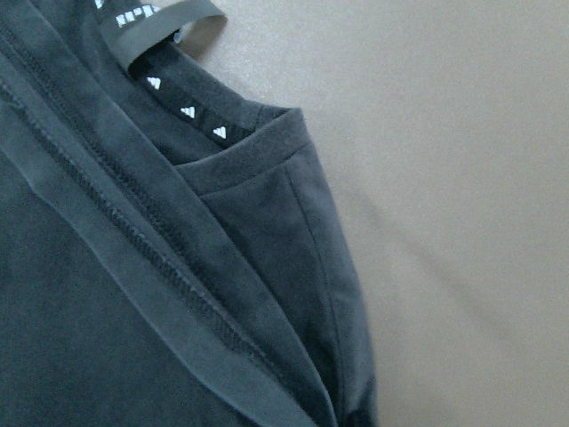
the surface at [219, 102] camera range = 183 mm
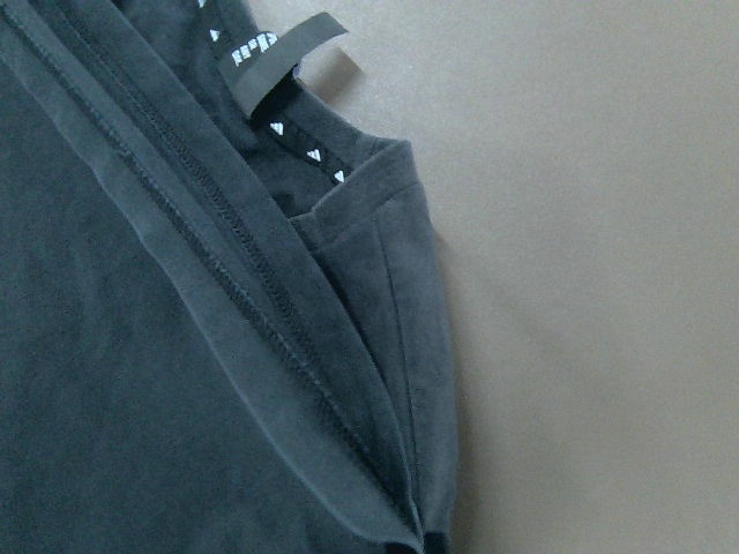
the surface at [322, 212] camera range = 208 mm
